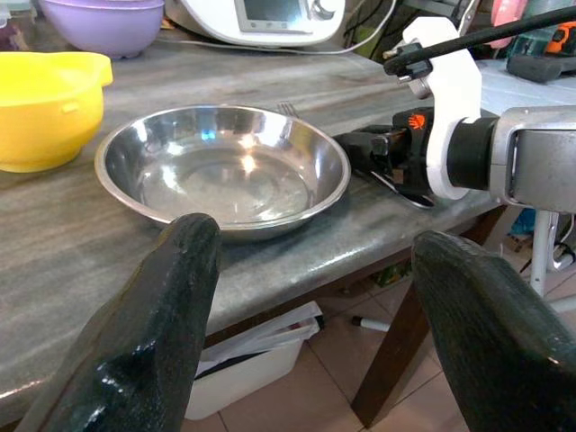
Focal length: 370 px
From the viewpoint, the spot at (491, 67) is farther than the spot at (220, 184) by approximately 425 mm.
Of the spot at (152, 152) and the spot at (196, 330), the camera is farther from the spot at (152, 152).
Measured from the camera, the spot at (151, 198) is 237 mm away.
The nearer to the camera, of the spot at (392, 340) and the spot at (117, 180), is the spot at (117, 180).
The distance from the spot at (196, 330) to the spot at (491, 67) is 797 mm.
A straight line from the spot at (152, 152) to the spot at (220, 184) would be 53 mm long.
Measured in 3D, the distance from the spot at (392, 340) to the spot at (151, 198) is 561 mm.
